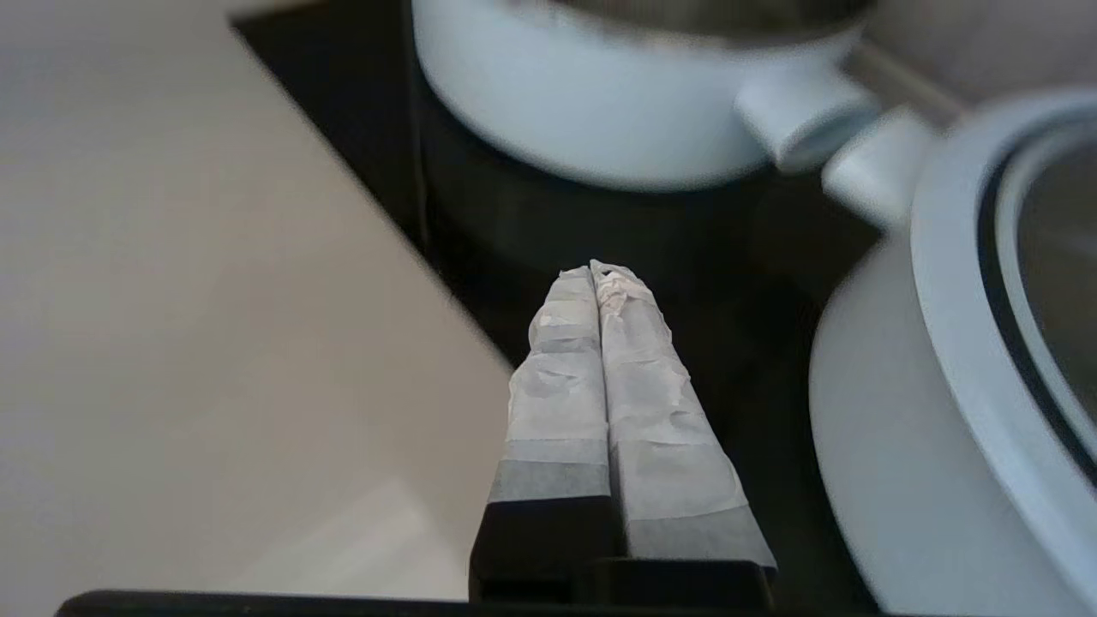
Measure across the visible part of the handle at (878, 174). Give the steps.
Physical span: about 5.4 cm
Edge pixels: (855, 211), (916, 114)
Span in pixels = sqrt((916 - 855)^2 + (211 - 114)^2) = 115 px
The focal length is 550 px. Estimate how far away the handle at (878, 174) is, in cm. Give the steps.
Distance = focal length * physical span / span in pixels = 550 * 5.4 / 115 = 25.8 cm
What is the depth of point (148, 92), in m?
0.377
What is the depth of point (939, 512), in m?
0.197
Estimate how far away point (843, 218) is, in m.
0.362
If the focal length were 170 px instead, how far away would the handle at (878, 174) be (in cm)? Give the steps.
Distance = focal length * physical span / span in pixels = 170 * 5.4 / 115 = 8.0 cm
